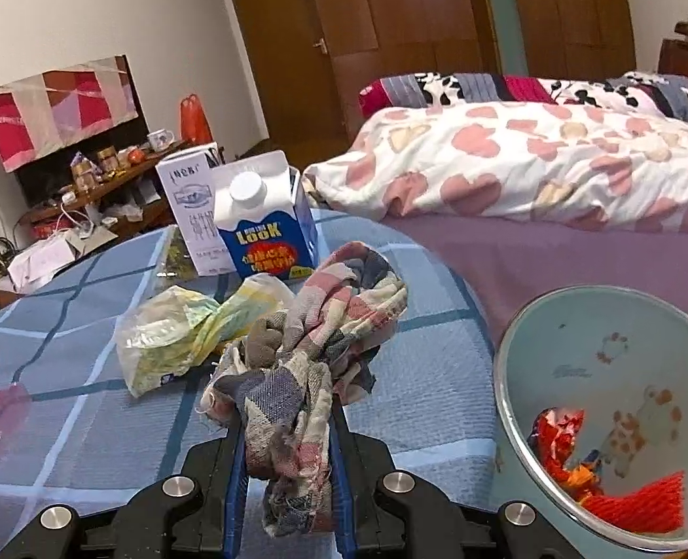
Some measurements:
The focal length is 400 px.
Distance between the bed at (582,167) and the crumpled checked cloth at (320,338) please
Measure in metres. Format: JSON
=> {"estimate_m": 0.770}
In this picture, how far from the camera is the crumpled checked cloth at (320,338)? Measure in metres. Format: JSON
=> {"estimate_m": 0.121}
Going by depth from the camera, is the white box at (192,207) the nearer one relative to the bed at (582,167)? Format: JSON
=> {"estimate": true}
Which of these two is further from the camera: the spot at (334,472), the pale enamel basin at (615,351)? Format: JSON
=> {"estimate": "pale enamel basin at (615,351)"}
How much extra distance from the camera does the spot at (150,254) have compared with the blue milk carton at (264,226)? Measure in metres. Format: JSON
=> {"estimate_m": 0.140}
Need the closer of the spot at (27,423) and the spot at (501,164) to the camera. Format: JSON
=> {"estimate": "spot at (27,423)"}
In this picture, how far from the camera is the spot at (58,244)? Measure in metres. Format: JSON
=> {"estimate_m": 1.053}
